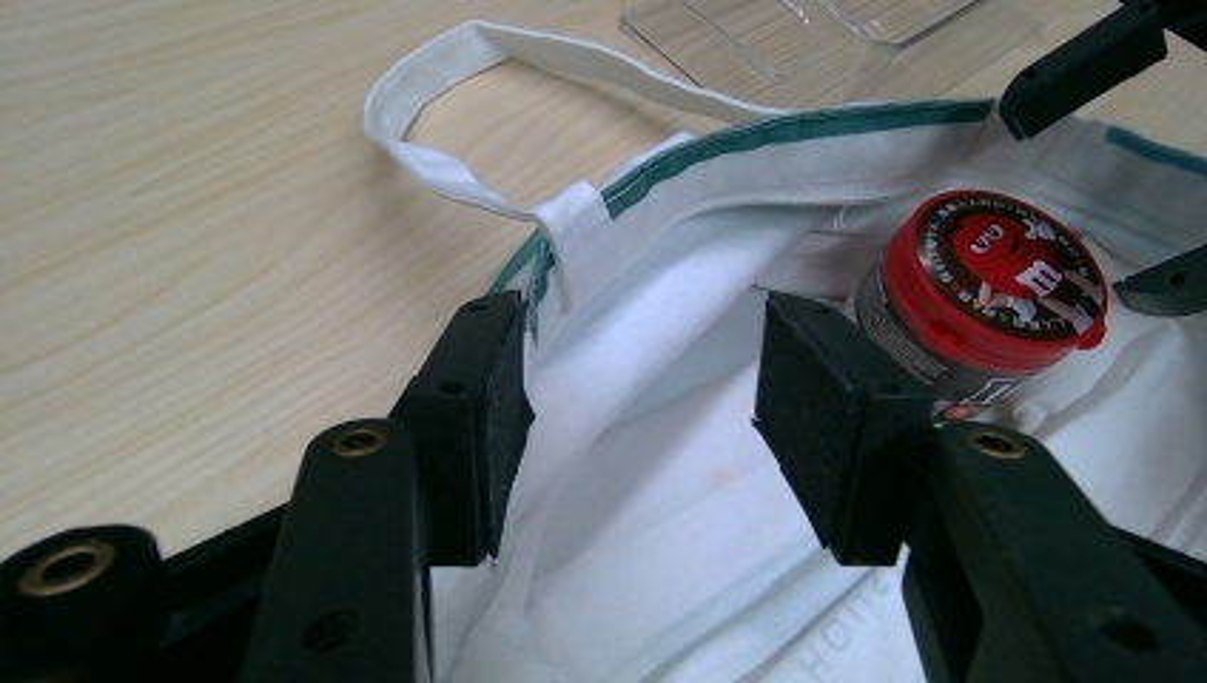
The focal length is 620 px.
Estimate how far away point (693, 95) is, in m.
0.29
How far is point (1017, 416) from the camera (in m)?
0.24
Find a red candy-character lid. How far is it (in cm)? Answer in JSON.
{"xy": [983, 280], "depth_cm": 19.0}
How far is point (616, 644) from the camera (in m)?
0.20
